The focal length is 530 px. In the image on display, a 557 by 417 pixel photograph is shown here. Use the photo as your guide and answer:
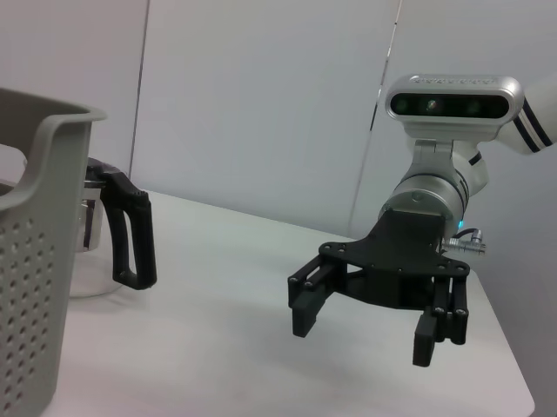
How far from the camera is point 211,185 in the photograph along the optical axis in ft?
2.985

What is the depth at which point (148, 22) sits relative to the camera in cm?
86.1

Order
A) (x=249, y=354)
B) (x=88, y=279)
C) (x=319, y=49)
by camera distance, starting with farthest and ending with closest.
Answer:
(x=319, y=49) → (x=88, y=279) → (x=249, y=354)

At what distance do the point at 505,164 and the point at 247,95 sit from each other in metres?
0.406

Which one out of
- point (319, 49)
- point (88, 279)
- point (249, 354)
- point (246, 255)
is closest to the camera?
point (249, 354)

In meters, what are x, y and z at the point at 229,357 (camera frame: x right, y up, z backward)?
(-0.037, -0.123, -0.450)

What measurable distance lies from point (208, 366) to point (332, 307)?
7.68 inches

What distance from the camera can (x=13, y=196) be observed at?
24.4 centimetres

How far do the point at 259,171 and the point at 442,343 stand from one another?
439mm

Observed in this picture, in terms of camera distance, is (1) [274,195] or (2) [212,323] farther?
(1) [274,195]

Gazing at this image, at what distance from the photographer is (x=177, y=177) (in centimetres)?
91.9

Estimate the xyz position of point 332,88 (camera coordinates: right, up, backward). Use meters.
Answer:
(0.093, 0.195, -0.832)

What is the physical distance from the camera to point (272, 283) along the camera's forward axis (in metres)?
0.621

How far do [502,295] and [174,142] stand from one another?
1.918 feet

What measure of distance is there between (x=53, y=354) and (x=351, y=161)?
61.3 cm

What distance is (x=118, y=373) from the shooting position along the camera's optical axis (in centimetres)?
40.0

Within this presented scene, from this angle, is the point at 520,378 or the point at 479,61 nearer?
the point at 520,378

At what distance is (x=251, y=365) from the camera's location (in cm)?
44.4

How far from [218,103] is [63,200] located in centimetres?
60.6

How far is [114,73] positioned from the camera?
2.803 ft

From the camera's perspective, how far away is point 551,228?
787 mm

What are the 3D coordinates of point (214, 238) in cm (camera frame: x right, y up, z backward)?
(-8.2, -3.7, -73.9)

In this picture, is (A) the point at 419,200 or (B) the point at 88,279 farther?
(B) the point at 88,279
